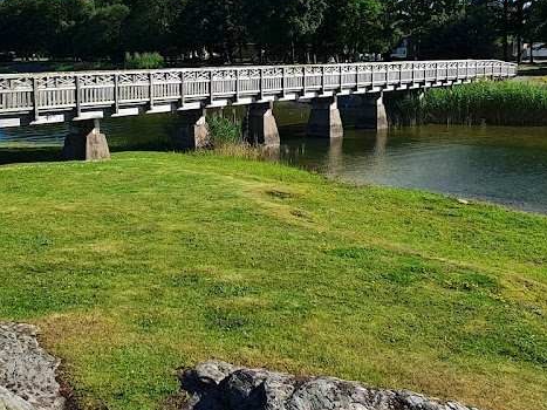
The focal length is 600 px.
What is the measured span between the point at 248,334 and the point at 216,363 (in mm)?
1105

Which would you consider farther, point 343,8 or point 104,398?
point 343,8

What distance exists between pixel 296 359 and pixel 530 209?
45.0ft

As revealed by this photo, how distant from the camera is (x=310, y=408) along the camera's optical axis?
5582 millimetres

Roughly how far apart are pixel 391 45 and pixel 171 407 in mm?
72479

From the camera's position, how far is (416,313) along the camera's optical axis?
8.93 metres

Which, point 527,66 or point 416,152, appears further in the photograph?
point 527,66

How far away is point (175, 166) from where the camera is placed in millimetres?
20300

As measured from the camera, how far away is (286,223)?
1349 centimetres

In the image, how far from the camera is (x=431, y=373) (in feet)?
23.6

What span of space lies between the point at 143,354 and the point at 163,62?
74.2m

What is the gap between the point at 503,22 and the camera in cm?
6921

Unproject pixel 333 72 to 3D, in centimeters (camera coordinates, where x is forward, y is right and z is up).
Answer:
(3605, 360, 819)

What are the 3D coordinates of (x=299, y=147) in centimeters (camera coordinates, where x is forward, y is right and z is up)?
(3344, 138, 333)

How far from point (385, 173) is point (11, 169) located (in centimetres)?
1451

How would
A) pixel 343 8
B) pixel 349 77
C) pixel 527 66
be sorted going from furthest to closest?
pixel 527 66 > pixel 343 8 > pixel 349 77

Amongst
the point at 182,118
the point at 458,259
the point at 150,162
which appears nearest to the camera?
the point at 458,259

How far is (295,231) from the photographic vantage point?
507 inches

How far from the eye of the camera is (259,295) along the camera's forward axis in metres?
9.17

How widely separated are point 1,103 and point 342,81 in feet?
74.0

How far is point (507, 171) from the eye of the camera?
81.4 ft

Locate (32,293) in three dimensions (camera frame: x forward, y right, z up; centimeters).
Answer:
(881, -358, -129)
